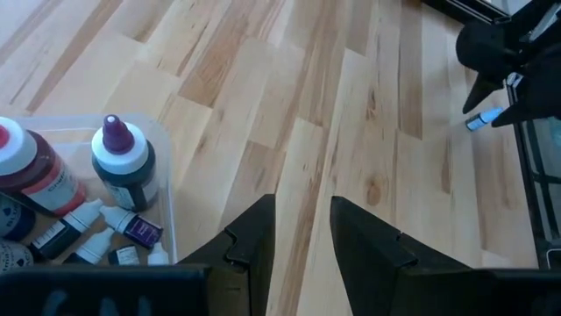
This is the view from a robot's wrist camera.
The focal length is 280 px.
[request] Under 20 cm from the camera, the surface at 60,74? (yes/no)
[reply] no
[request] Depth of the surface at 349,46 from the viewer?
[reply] 41.4 cm
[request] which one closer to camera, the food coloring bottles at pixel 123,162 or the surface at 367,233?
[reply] the surface at 367,233
